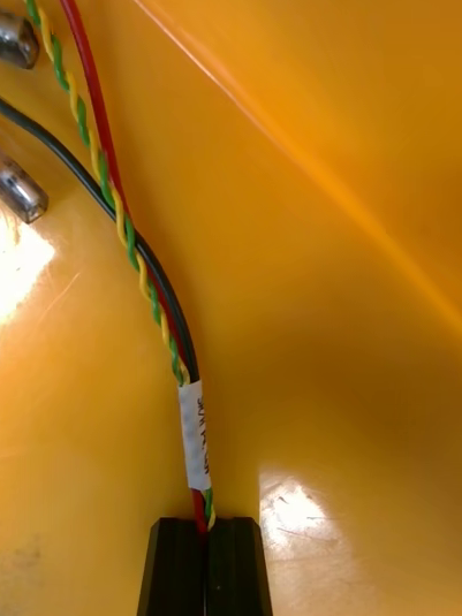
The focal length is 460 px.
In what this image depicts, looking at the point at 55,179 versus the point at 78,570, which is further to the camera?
the point at 78,570

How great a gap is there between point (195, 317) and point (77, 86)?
1.69 inches

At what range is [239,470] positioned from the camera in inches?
3.69

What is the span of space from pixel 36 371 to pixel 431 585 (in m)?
0.098

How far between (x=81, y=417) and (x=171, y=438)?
0.019m

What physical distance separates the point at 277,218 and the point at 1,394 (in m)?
0.064

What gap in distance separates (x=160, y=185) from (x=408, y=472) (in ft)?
0.244

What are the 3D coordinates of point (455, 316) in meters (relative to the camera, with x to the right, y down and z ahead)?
(0.040, 0.001, 0.084)

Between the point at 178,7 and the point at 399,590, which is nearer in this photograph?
the point at 178,7

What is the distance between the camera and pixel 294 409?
89 millimetres

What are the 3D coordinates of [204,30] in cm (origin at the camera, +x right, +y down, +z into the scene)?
(-0.4, -4.3, 7.0)

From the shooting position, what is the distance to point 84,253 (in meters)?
0.080

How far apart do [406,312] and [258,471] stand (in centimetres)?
4.3

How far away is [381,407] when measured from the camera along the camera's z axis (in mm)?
89

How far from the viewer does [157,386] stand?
0.288 feet

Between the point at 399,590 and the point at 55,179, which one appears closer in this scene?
the point at 55,179

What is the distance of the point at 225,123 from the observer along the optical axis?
0.074m

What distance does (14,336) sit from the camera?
0.085m

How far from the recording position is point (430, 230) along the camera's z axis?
0.080 m

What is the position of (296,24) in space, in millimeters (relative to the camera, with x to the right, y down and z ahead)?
(10, -44, 70)

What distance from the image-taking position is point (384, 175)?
3.03 inches
